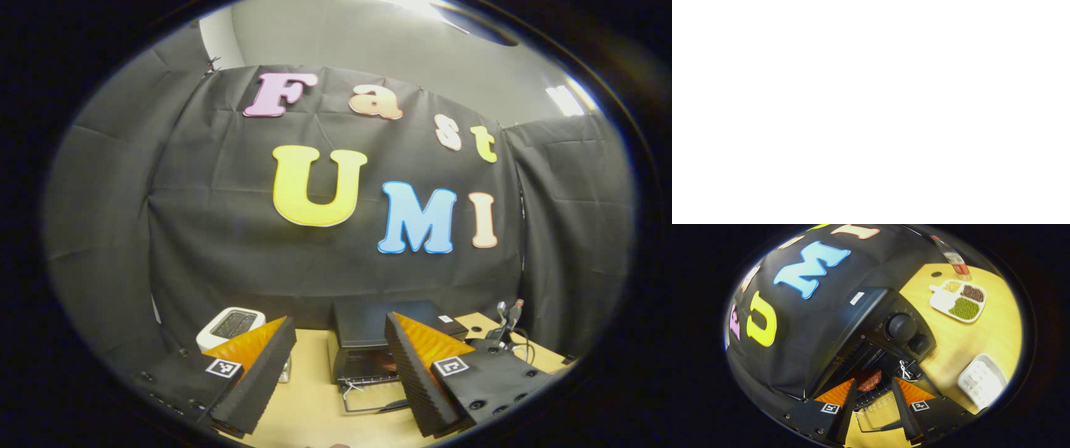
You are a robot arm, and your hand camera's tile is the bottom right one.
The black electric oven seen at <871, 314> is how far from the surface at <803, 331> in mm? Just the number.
423

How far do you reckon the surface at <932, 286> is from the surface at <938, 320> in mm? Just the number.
165

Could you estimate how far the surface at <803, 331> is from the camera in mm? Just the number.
384

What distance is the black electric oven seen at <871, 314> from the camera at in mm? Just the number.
102

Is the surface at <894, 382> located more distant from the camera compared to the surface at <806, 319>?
No

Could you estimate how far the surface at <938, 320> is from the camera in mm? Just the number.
219

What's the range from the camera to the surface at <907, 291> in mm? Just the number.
366

